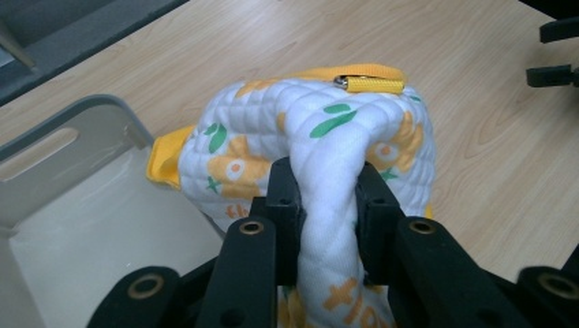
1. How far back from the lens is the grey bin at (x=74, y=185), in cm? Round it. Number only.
34
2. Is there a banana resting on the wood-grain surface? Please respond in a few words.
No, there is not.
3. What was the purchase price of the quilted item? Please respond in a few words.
The photo cannot show that.
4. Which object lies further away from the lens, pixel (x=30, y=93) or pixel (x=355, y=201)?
pixel (x=30, y=93)
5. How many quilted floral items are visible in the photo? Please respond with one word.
One
